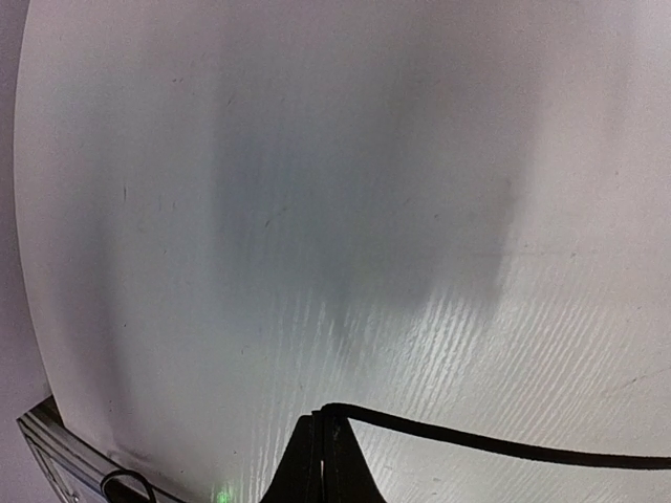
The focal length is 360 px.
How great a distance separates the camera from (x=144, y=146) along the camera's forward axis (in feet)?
0.437

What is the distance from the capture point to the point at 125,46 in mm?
122

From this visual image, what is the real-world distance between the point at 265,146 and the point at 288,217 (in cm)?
2.7

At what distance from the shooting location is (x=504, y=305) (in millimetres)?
115

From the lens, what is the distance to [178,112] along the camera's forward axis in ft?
0.410

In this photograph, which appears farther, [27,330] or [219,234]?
[27,330]

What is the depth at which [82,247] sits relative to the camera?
16.0 centimetres

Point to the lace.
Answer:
(503,445)

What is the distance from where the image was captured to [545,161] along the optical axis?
0.324 feet

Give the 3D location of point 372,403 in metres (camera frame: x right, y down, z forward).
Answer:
(0.020, 0.068, 0.141)

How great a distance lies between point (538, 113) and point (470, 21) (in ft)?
0.120

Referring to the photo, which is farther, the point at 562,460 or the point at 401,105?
the point at 562,460

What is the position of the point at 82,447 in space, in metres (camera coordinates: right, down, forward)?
(-0.218, 0.181, 0.231)

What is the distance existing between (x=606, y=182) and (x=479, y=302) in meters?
0.063

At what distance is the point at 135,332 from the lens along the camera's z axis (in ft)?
0.545

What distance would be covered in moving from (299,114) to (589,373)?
15.3cm

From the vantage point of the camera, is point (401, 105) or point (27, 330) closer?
point (401, 105)

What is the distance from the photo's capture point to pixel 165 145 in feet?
0.429
